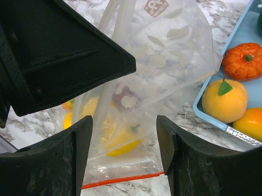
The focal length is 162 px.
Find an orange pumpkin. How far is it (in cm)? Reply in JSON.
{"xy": [243, 61], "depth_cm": 30.5}
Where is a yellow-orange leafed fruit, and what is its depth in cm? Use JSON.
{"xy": [225, 100], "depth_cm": 27.1}
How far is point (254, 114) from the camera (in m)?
0.29
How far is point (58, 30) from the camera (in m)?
0.09
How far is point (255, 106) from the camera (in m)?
0.33
